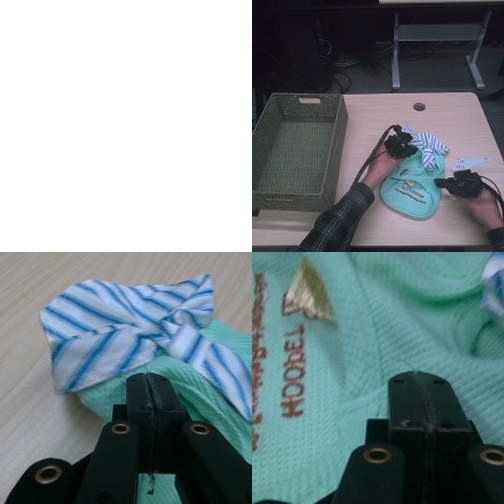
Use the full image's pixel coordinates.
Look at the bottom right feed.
What's the depth of the spot at pixel [416, 387] in this frame?
Answer:
approx. 95mm
What's the depth of the spot at pixel [323, 319] in this frame?
Answer:
approx. 158mm
What's the depth of the spot at pixel [274, 338] in this frame?
Answer:
approx. 155mm
What's the depth of the spot at pixel [306, 425] in this frame?
Answer:
approx. 121mm
What's the depth of the spot at pixel [447, 439] in this frame?
Answer:
approx. 75mm
What's the depth of the spot at pixel [335, 476] in this frame?
Answer:
approx. 96mm
How far away does the spot at pixel [387, 496] sit from the point where this was shot?
Answer:
approx. 59mm
